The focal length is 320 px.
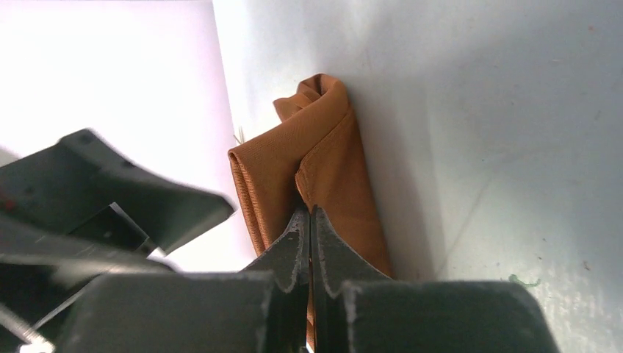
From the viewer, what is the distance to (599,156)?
86mm

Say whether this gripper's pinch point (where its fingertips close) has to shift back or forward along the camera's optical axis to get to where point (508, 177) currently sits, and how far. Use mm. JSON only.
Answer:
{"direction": "back", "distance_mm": 37}

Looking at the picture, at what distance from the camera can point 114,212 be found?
0.209m

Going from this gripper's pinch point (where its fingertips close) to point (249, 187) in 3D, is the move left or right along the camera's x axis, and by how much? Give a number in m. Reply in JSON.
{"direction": "left", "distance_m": 0.027}

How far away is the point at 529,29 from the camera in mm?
97

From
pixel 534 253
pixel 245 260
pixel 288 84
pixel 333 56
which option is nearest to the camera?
pixel 534 253

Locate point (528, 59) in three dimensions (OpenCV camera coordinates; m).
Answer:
(0.067, -0.037, 0.099)

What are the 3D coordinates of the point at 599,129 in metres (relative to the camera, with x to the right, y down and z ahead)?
(0.077, -0.013, 0.085)

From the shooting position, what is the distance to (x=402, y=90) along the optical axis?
0.521 ft

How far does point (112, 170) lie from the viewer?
0.199 m

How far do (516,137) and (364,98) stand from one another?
0.327ft

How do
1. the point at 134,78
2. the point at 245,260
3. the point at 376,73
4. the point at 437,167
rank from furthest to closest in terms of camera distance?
the point at 245,260, the point at 134,78, the point at 376,73, the point at 437,167

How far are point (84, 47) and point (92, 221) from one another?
0.749m

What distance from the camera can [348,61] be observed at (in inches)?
7.97

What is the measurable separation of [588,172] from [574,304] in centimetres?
4.3

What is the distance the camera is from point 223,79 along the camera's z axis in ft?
2.791

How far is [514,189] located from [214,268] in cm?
89.0

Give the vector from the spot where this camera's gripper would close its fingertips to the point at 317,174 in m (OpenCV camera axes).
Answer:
(0.003, -0.018, 0.010)

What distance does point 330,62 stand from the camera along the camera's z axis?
0.226 meters

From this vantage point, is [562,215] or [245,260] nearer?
[562,215]

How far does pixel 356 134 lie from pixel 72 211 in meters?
0.179

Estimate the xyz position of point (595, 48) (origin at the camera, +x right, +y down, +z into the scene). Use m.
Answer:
(0.074, -0.034, 0.083)

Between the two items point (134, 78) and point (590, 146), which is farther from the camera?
point (134, 78)

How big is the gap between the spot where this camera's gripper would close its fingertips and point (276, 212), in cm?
1.8

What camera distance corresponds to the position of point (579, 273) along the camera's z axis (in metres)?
0.096

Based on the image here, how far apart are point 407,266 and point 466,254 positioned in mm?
50

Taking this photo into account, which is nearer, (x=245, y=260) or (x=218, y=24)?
(x=218, y=24)
